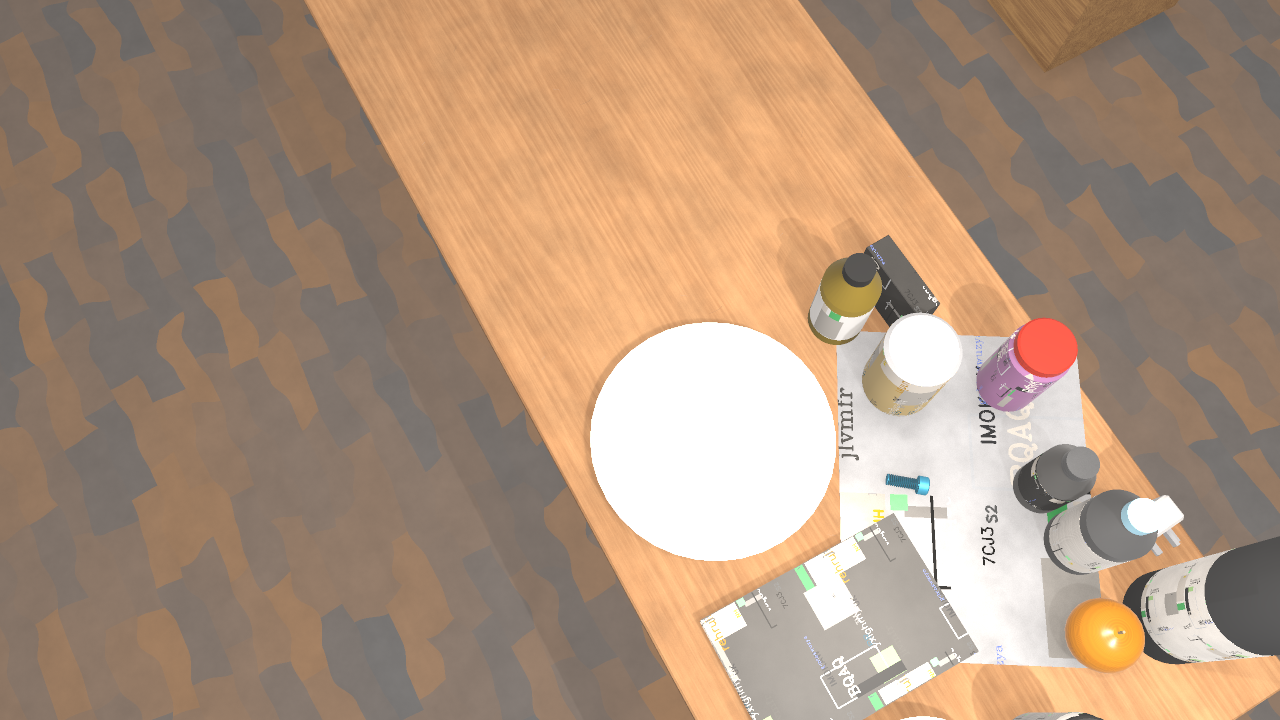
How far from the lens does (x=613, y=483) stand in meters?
1.029

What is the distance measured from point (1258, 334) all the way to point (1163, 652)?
3.782ft

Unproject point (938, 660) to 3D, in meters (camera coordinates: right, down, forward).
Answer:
(0.279, 0.281, 0.971)

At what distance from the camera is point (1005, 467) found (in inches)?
41.24

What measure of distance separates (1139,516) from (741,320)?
0.423 metres

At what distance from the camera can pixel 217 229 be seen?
193.7 centimetres

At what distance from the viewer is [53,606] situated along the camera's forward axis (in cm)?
171.6

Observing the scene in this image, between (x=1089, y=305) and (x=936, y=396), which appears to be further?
(x=1089, y=305)

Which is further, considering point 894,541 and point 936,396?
point 936,396

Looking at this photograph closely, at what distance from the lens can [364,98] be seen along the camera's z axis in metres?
1.188

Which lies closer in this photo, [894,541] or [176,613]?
[894,541]

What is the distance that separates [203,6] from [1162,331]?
1.956m

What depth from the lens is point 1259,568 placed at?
30.88 inches

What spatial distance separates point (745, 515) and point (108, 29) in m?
1.776

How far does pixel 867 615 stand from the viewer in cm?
98.4

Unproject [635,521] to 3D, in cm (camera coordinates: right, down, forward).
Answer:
(-0.4, 15.8, 101.6)

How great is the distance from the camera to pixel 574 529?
175.6 centimetres
